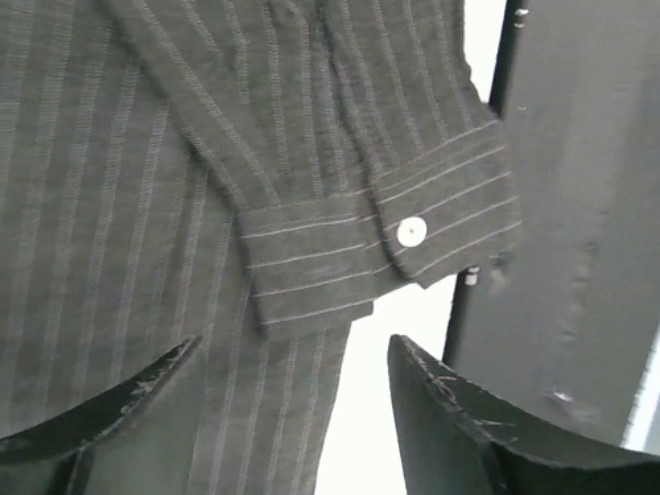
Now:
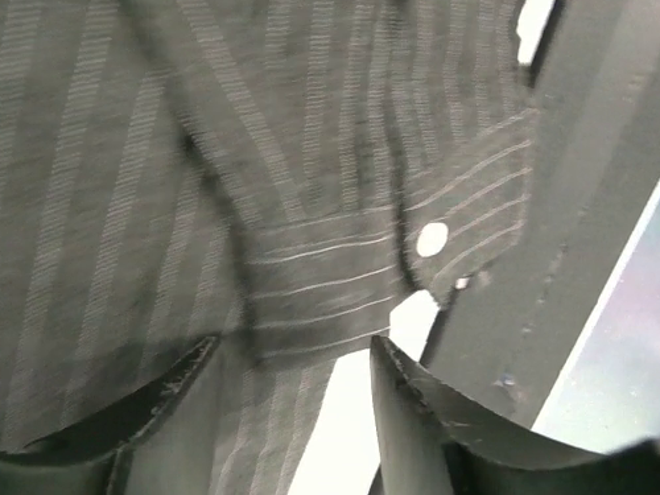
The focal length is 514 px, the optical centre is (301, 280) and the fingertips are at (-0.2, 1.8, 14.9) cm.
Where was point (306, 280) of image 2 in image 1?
[291, 253]
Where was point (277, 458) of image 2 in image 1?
[297, 419]
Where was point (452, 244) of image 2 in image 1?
[438, 240]
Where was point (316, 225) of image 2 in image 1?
[291, 207]
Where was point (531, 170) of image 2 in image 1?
[511, 174]
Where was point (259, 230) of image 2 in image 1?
[247, 210]
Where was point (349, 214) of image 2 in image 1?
[319, 200]
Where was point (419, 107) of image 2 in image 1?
[375, 122]
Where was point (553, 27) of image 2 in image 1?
[506, 52]
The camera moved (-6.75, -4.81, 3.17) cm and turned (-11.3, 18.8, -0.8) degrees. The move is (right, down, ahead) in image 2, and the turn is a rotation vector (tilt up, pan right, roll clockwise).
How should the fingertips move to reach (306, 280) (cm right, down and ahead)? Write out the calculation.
Same point in image 1: (291, 253)
Lens distortion: small
Without the rotation = (291, 253) rotated by (11.3, -18.8, 0.8) degrees = (112, 141)
Shift in x = 112 - 306 = -194 px
Pixels from centre = 112 - 301 = -189 px
Depth = (focal length · move right - pixels from centre · move ahead) / shift = (514 · (-6.75) - (-189) · 3.17) / (-194) = (-3469.5 - (-599.13)) / (-194) = -2870.37 / (-194) = 14.8 cm
Right of the camera = (x - centre x) · depth / focal length = (306 - 301) · 14.8 / 514 = 0.1 cm
Down from the camera = (y - centre y) · depth / focal length = (280 - 280) · 14.8 / 514 = 0.0 cm
Offset = (right, down, depth) - fingertips = (0.1, 0.0, 14.8) - (-0.2, 1.8, 14.9) = (0.3, -1.8, -0.1) cm
Between the fingers? maybe
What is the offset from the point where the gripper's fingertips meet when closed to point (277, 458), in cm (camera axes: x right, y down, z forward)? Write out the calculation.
Same point in image 1: (297, 419)
Lens distortion: small
Without the rotation = (297, 419) rotated by (11.3, -18.8, 0.8) degrees = (123, 317)
Shift in x = 123 - 277 = -154 px
Pixels from centre = 123 - 301 = -178 px
Depth = (focal length · move right - pixels from centre · move ahead) / shift = (514 · (-6.75) - (-178) · 3.17) / (-154) = (-3469.5 - (-564.26)) / (-154) = -2905.24 / (-154) = 18.9 cm
Right of the camera = (x - centre x) · depth / focal length = (277 - 301) · 18.9 / 514 = -0.9 cm
Down from the camera = (y - centre y) · depth / focal length = (458 - 280) · 18.9 / 514 = 6.5 cm
Offset = (right, down, depth) - fingertips = (-0.9, 6.5, 18.9) - (-0.2, 1.8, 14.9) = (-0.7, 4.7, 4.0) cm
Between the fingers? no
